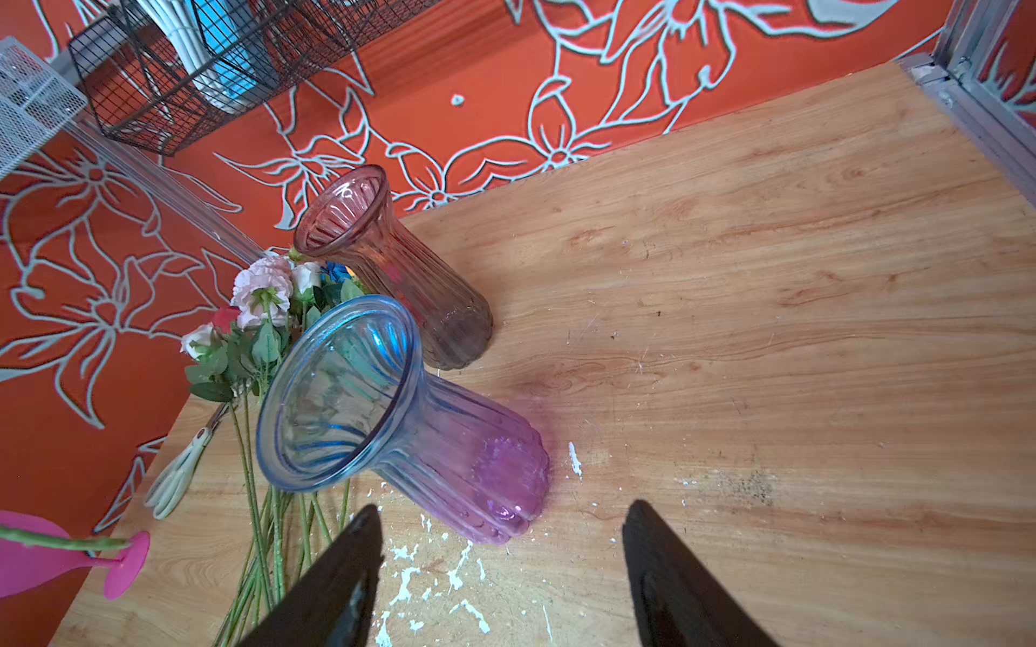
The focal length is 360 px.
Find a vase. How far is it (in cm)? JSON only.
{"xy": [358, 412], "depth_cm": 22.5}
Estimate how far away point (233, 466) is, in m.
0.523
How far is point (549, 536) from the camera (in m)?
0.310
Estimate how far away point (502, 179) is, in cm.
63.1
